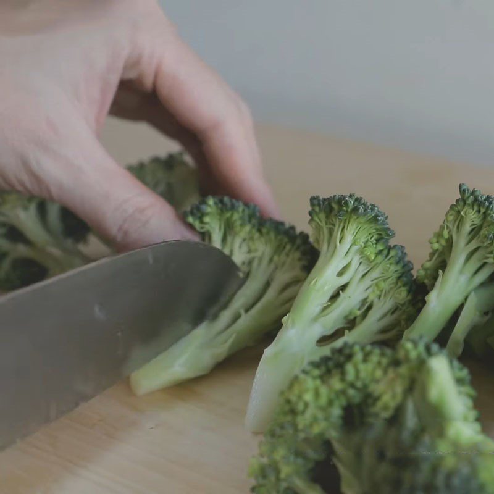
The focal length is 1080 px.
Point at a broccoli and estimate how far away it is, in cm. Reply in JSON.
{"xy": [338, 297], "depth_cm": 39.1}
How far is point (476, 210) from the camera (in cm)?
38.2
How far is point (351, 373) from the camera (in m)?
0.314
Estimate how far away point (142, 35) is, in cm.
45.8
